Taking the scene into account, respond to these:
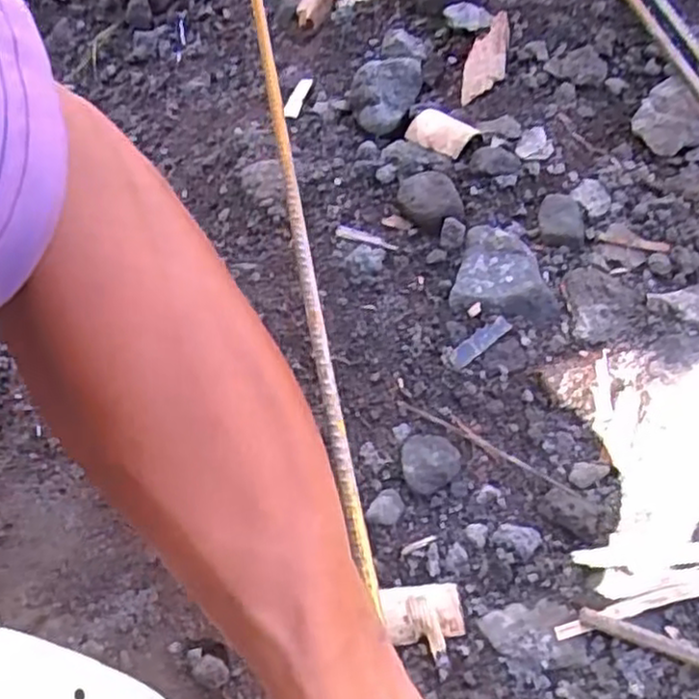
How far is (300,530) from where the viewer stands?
0.806 ft

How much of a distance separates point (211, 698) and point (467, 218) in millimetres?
412

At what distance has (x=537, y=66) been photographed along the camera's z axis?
71.8cm

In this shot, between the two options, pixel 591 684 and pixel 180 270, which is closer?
pixel 180 270

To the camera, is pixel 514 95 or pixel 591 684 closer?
pixel 591 684

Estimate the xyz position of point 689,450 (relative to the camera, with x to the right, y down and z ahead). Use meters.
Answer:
(0.236, 0.070, 0.517)

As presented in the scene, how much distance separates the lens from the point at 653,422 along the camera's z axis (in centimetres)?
53.0

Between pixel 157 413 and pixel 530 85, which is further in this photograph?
pixel 530 85

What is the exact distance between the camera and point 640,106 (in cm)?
66.1

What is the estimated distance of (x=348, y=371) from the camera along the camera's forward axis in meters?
0.576

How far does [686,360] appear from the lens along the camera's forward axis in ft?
1.752

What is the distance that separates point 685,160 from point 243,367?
545mm

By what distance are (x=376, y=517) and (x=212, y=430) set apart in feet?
1.005

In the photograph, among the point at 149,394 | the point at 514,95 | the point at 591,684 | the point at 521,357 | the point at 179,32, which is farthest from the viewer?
the point at 179,32

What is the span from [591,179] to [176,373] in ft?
1.693

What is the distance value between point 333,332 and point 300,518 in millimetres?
357

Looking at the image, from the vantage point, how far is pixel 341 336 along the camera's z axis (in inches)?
23.36

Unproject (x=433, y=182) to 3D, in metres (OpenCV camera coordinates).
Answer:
(0.072, -0.142, 0.635)

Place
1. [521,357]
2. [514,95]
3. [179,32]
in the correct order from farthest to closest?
[179,32], [514,95], [521,357]

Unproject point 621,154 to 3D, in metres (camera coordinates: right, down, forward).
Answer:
(0.238, -0.171, 0.654)

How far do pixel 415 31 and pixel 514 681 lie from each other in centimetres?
63.6

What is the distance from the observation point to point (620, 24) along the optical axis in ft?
2.339

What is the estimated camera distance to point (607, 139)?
2.184 feet
